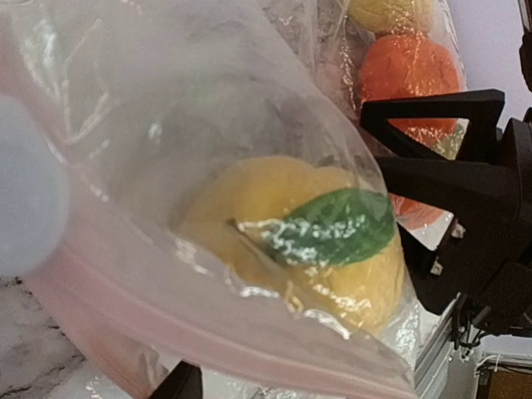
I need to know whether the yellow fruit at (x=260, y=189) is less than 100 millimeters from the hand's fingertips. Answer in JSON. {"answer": true}
